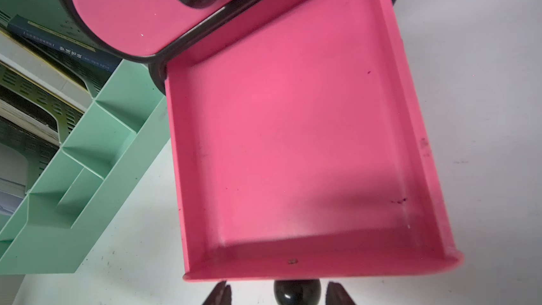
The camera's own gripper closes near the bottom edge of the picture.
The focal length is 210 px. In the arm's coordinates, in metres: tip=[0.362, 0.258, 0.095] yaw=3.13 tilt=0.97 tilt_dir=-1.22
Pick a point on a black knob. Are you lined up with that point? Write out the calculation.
Black knob: pixel (296, 293)
Going straight down, the gripper lands at: (307, 289)
Error right in the picture ≈ -0.006 m
Error up in the picture ≈ -0.002 m
Picture right, in the arm's axes = (cos(yaw), sin(yaw)) = (cos(3.13), sin(3.13)) = (-1.000, 0.012)
Picture up, in the arm's axes = (-sin(yaw), cos(yaw)) = (-0.012, -1.000)
Move = error right × picture right + error up × picture up = -0.006 × (-1.000, 0.012) + (-0.002) × (-0.012, -1.000) = (0.006, 0.002) m
Target = tip + move = (0.362, 0.258) + (0.006, 0.002) = (0.368, 0.260) m
Length of the move = √(0.006² + 0.002²) = 0.006 m
Lined up (within 0.02 m)? 0.006 < 0.02, so yes
